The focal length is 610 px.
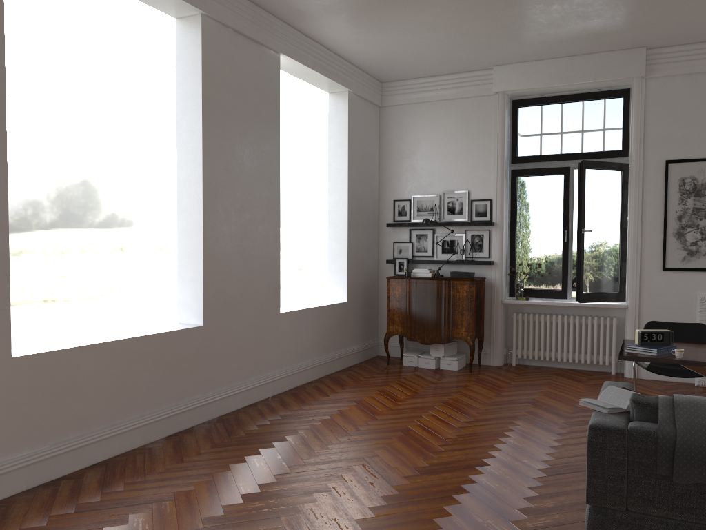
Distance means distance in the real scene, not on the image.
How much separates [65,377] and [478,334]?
17.3ft

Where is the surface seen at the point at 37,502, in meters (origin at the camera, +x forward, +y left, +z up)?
(3.78, 1.95, -1.39)

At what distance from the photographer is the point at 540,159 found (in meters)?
8.21

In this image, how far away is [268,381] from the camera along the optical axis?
21.3 ft

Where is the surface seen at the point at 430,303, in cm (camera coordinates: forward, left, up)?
(798, -101, -33)

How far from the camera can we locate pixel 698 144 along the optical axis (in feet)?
23.6

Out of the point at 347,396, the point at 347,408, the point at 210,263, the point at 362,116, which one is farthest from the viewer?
the point at 362,116

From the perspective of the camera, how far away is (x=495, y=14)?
6281mm

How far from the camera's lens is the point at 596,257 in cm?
764

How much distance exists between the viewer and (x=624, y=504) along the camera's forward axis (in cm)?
323

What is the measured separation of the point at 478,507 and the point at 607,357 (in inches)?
188

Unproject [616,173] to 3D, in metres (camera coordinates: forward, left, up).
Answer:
(7.70, -3.32, 1.32)

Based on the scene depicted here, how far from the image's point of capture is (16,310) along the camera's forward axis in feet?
62.9

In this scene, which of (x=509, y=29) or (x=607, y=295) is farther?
(x=607, y=295)

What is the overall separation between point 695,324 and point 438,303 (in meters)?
2.96

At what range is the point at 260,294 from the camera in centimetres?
634

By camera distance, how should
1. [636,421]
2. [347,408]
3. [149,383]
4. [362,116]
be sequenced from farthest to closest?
[362,116], [347,408], [149,383], [636,421]

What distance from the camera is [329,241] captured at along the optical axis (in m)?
8.24

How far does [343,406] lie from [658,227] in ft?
14.5

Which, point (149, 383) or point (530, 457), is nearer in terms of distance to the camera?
point (530, 457)

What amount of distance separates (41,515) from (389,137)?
22.1 ft

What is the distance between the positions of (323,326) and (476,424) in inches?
104

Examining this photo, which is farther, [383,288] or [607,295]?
[383,288]
